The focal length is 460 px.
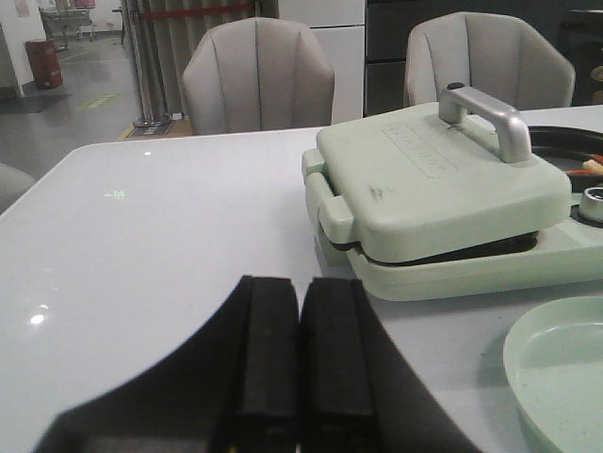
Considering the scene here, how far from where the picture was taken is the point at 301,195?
0.630 meters

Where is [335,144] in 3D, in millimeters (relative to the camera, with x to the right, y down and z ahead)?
(36, -65, 493)

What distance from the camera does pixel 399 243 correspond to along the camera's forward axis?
1.118ft

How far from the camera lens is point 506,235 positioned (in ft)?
1.151

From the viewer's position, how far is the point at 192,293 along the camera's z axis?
1.427 feet

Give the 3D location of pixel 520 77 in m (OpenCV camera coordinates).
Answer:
(0.637, -0.372, 1.359)

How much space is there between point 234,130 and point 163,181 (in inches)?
36.89

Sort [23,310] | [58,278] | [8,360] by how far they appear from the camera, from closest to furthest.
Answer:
1. [8,360]
2. [23,310]
3. [58,278]

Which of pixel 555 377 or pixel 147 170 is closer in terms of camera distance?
pixel 555 377

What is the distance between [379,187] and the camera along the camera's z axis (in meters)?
0.388

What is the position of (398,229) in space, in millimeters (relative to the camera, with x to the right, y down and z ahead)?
(70, 18, 340)

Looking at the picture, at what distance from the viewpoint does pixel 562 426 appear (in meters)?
0.279

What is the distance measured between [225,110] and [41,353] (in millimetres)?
1290

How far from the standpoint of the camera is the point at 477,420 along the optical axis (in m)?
0.294

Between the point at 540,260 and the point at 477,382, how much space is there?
0.366 ft

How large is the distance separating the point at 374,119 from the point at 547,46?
3.422 feet

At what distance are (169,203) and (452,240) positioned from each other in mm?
408

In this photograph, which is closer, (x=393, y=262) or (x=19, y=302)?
(x=393, y=262)

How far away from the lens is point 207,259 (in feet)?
1.616

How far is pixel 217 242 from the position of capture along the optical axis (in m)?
0.523

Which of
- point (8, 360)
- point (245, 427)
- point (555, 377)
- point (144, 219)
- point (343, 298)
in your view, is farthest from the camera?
point (144, 219)

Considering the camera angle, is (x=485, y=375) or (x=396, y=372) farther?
(x=485, y=375)

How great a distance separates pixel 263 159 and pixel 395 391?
705mm
